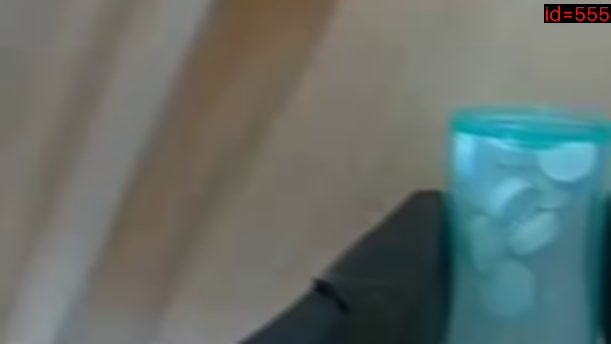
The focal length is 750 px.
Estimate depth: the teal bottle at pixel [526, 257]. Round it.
approximately 9 cm
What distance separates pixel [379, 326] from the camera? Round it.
approximately 7 cm
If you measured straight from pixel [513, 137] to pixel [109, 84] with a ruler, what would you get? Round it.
approximately 5 cm
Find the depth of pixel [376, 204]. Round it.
approximately 12 cm
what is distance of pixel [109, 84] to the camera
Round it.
approximately 11 cm
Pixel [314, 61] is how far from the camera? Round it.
approximately 11 cm
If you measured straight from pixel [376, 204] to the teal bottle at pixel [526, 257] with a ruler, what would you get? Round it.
approximately 3 cm
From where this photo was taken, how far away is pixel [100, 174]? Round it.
approximately 11 cm
